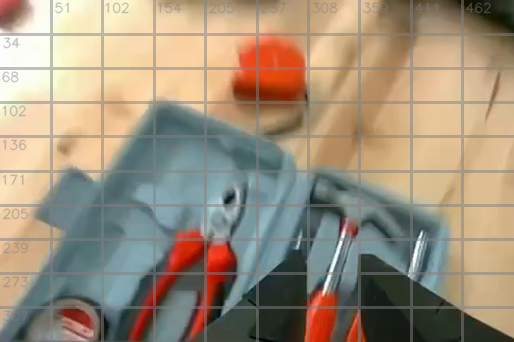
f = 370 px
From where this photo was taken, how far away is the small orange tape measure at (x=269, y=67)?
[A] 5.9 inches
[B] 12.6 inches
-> [B] 12.6 inches
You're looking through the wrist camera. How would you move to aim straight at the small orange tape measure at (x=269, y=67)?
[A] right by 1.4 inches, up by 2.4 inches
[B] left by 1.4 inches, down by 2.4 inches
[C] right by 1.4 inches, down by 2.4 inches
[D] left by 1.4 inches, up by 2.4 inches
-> [D] left by 1.4 inches, up by 2.4 inches
